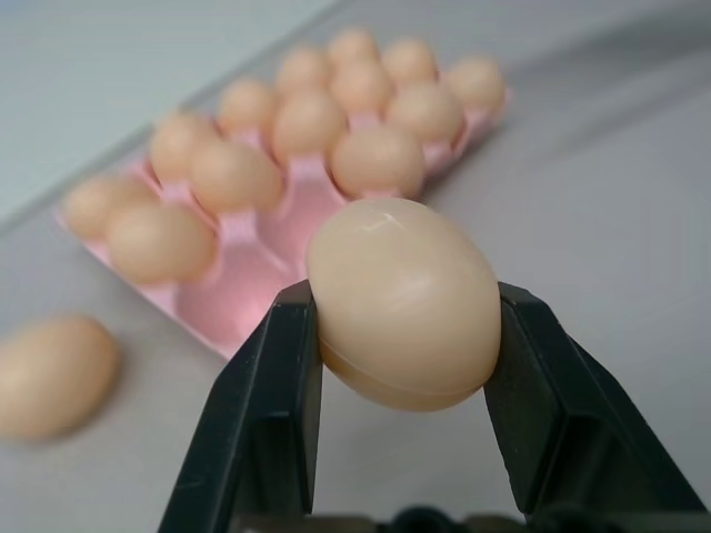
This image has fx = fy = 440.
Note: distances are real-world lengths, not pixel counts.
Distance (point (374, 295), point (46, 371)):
13.8 centimetres.
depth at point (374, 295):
8.1 centimetres.
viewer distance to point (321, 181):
20.8 centimetres.
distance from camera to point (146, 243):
17.6 centimetres.
